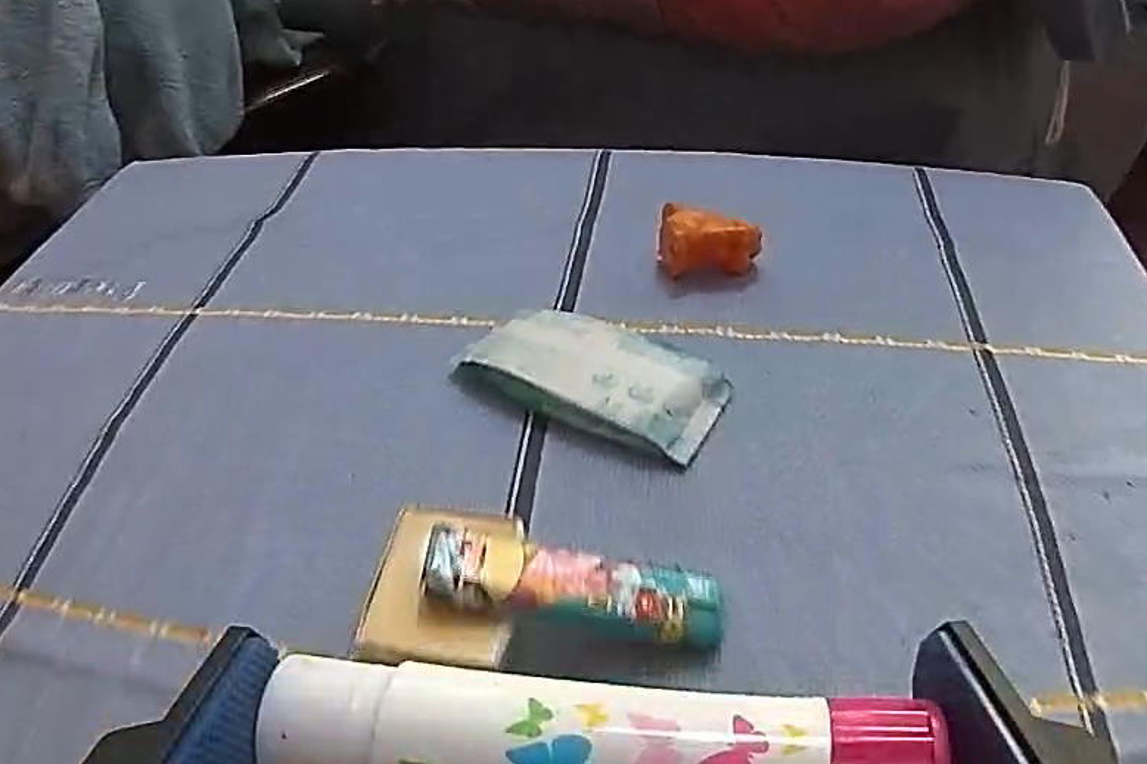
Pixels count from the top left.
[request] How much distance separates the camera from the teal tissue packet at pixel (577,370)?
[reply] 307 millimetres
